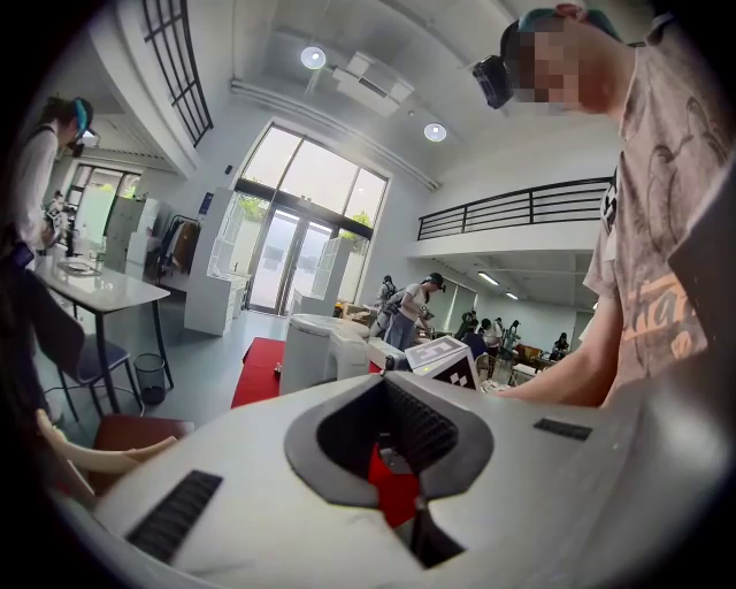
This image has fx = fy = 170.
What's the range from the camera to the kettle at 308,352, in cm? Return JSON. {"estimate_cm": 18.9}
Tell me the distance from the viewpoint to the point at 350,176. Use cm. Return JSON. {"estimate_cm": 355.6}
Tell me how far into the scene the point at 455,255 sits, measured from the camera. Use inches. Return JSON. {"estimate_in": 128.5}
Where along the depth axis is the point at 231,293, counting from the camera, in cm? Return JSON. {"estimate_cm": 180.1}
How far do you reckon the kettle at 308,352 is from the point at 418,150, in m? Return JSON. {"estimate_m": 5.222}
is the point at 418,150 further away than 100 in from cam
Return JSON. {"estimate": true}
